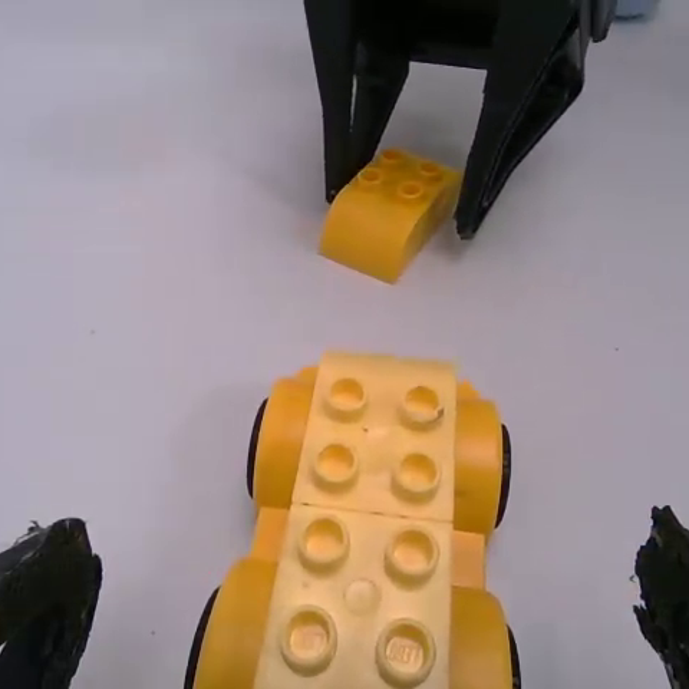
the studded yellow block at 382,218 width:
3.8 cm.
